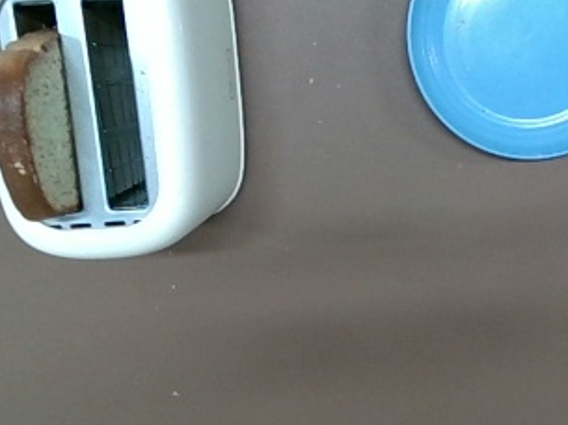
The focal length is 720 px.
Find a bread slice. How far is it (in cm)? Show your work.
Location: (25, 84)
Edges: (19, 39), (43, 218)
Size in pixels = sqrt((43 - 19)**2 + (218 - 39)**2) = 181 px
Actual size ~ 10.2 cm
Distance = focal length * actual size / size in pixels = 720 * 10.2 / 181 = 40.6 cm
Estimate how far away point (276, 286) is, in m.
0.62
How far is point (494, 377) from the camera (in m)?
0.64
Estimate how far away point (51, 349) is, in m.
0.64
